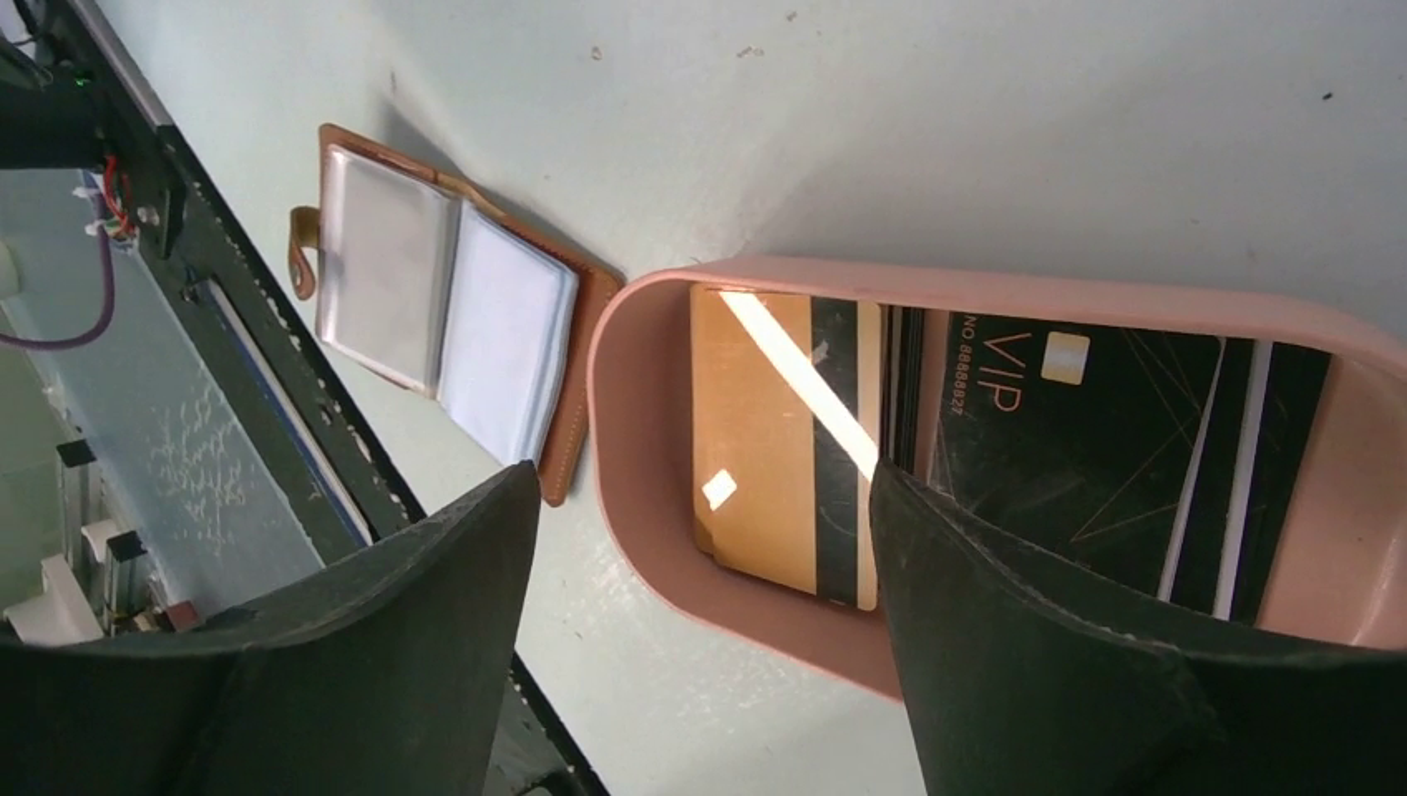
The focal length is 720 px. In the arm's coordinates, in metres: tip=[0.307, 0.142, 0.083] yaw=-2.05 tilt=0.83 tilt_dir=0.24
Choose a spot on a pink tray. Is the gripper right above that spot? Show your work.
Pink tray: at (1326, 601)
Where the gripper would land: (812, 418)
Gap right in the picture ≈ 0.111 m
Gap up in the picture ≈ -0.020 m
Picture right, in the arm's axes = (cos(yaw), sin(yaw)) = (cos(-2.05), sin(-2.05)) = (-0.461, -0.887)
Picture up, in the arm's axes = (-sin(yaw), cos(yaw)) = (0.887, -0.461)
Move = gap right · picture right + gap up · picture up = 0.111 · (-0.461, -0.887) + (-0.020) · (0.887, -0.461) = (-0.069, -0.089) m
New position = tip + move = (0.307, 0.142) + (-0.069, -0.089) = (0.238, 0.053) m
Length of the move = √((-0.069)² + (-0.089)²) = 0.113 m
Lined up (within 0.02 m)? 0.113 ≥ 0.02, so no
